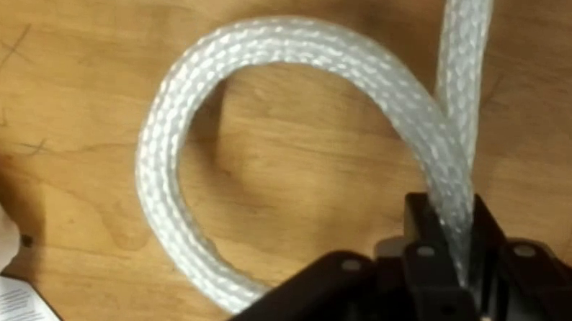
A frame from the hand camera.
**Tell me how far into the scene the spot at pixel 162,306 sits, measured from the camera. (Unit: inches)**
~9.9 in.

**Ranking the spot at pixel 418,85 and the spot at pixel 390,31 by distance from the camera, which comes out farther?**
The spot at pixel 390,31.

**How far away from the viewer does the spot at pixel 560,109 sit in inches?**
~7.1 in.

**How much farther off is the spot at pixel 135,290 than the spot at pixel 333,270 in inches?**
~5.3 in.

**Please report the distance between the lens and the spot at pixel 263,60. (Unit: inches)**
~6.4 in.

